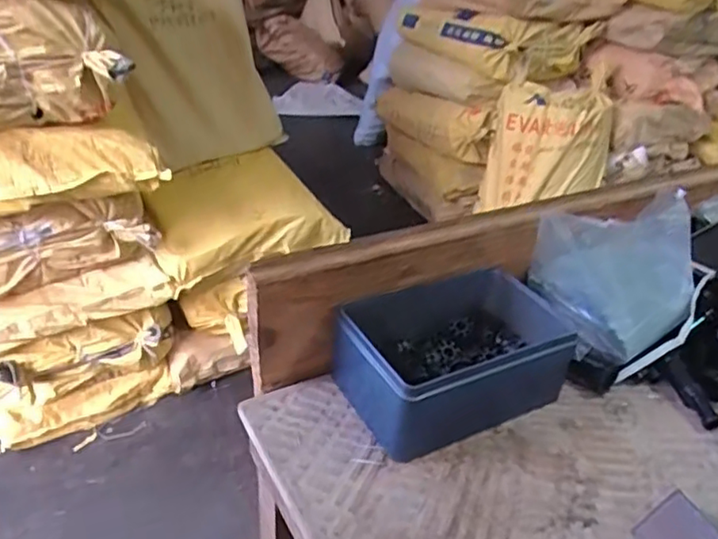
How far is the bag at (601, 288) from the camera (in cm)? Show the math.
Edge pixels: (683, 193), (577, 358)
Physical size ≈ 15.5 cm
Apparent size = √((683 − 577)² + (358 − 193)²) = 196 px
Focal length ≈ 620 px
Depth = focal length × physical size / apparent size = 620 × 15.5 / 196 = 49.0 cm
